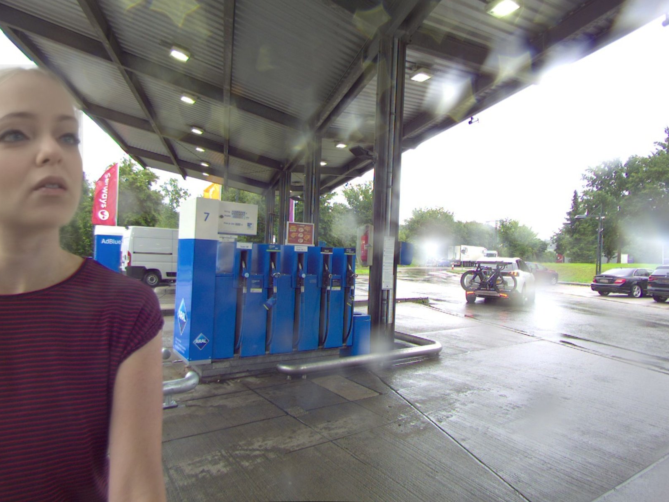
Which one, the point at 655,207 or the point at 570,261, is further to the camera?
the point at 655,207

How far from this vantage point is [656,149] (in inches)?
1787

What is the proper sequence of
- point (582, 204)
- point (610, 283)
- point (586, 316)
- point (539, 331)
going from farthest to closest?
point (582, 204) → point (610, 283) → point (586, 316) → point (539, 331)

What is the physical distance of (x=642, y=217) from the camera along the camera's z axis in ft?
157

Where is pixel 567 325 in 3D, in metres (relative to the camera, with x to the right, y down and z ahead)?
(5.48, 1.60, 9.27)

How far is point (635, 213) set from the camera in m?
44.1

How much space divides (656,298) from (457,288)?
10739mm

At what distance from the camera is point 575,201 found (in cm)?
4682

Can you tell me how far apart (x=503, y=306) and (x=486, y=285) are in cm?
79

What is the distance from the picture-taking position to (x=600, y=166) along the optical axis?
4934cm

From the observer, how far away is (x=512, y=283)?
43.4ft

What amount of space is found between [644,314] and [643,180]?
42322 mm

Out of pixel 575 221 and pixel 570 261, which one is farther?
pixel 575 221

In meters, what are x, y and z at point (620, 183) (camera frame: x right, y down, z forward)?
(34.38, -7.38, 48.06)

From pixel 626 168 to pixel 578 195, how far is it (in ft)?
17.6

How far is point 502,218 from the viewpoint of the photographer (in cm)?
7849

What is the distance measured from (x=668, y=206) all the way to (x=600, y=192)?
6193 mm

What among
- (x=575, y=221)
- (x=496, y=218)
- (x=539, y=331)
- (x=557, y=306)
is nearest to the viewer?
(x=539, y=331)

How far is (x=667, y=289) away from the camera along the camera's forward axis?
17.0m

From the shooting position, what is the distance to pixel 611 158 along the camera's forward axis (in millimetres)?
49853

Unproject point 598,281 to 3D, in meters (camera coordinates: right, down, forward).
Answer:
(13.82, 1.47, 20.79)

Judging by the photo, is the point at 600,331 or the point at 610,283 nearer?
the point at 600,331

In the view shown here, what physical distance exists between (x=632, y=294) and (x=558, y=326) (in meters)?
14.2
